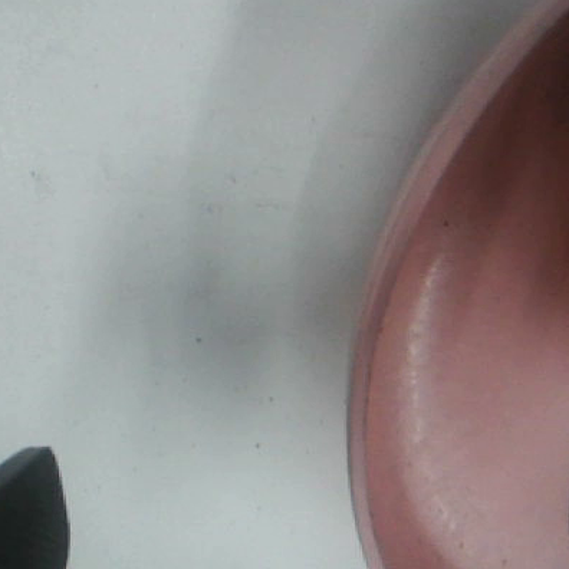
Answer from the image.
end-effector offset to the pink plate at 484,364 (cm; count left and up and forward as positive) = [-4.1, +0.2, +4.3]
